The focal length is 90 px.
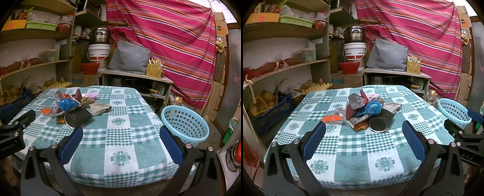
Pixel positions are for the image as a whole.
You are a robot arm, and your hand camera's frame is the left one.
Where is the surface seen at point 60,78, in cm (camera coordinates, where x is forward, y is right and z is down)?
(83.9, -65.1, -23.0)

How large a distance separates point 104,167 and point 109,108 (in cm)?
24.7

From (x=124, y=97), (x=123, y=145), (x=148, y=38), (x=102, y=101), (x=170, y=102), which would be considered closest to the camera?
(x=123, y=145)

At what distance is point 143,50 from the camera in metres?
0.867

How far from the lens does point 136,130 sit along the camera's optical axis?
28.7cm

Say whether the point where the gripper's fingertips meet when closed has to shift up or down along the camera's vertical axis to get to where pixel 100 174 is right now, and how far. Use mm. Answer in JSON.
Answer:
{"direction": "down", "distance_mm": 128}

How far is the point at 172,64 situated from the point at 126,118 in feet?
3.663

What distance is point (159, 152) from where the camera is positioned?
20.5 cm

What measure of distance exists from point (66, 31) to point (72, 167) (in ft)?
3.455

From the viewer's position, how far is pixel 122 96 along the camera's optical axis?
1.772 ft

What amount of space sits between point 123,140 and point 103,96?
1.092 ft

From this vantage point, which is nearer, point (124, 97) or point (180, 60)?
point (124, 97)

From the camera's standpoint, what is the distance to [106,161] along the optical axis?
18.1cm

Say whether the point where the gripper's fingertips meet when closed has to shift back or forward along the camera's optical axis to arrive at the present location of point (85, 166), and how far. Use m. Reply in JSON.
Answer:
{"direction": "forward", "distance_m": 0.032}

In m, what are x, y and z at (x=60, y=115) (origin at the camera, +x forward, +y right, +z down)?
(0.266, -0.206, 0.055)

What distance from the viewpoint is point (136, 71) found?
0.964 m

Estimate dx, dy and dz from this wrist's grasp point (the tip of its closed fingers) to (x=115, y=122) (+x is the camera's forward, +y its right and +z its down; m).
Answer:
(0.194, -0.021, 0.045)

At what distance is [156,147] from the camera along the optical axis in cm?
22.0

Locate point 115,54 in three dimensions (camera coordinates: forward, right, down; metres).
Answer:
(1.031, -0.061, -0.531)

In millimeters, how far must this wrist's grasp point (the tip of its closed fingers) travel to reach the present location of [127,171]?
129

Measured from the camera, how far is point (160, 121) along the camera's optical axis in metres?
0.332

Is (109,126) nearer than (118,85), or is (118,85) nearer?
(109,126)

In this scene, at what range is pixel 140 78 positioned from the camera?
3.564 feet

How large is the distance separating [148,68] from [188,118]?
25.28 inches

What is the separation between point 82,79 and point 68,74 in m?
0.193

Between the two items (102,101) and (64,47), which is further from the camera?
(64,47)

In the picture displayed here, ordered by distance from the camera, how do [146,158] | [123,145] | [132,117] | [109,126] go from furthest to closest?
1. [132,117]
2. [109,126]
3. [123,145]
4. [146,158]
